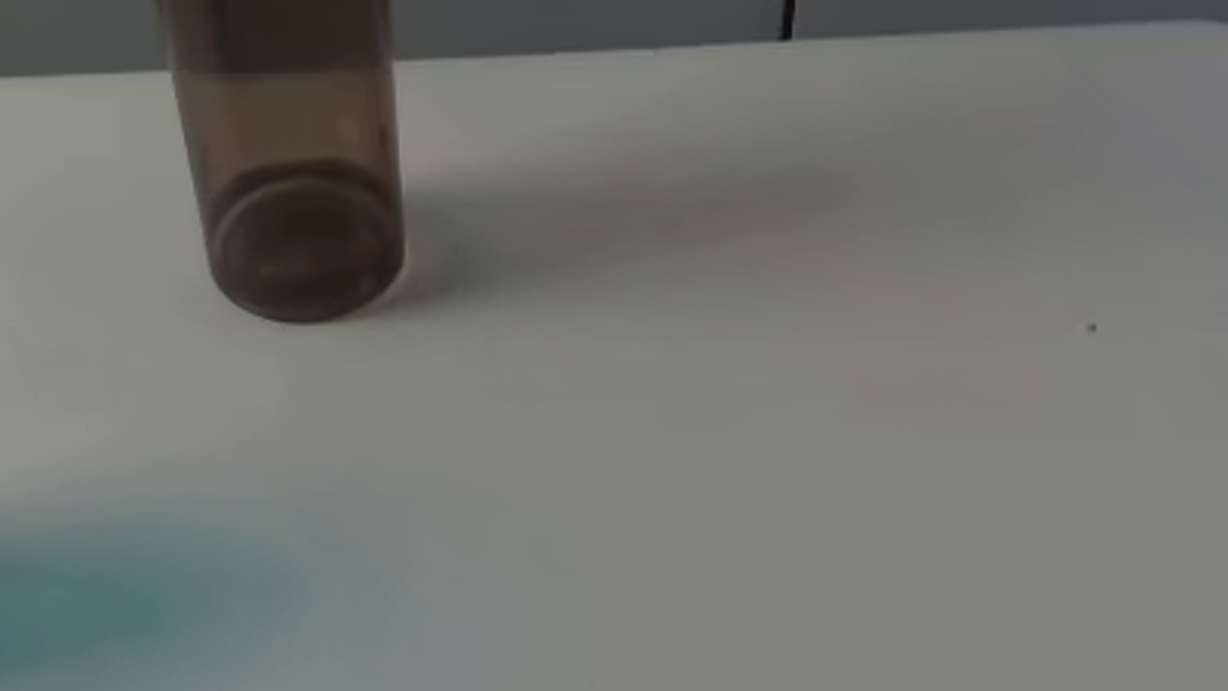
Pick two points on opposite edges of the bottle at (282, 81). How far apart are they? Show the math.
Real size ≈ 5.9 cm
Edge pixels: (179, 89), (390, 74)
Size in the image = sqrt((390 - 179)^2 + (89 - 74)^2) = 212 px
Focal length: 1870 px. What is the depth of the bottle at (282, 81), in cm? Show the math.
Distance from the camera = focal length * real size / size in the image = 1870 * 5.9 / 212 = 52.0 cm
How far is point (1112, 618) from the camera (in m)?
0.49
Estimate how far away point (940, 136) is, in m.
0.63
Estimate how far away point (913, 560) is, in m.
0.51
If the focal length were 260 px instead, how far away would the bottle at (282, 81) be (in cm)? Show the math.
Distance from the camera = focal length * real size / size in the image = 260 * 5.9 / 212 = 7.2 cm
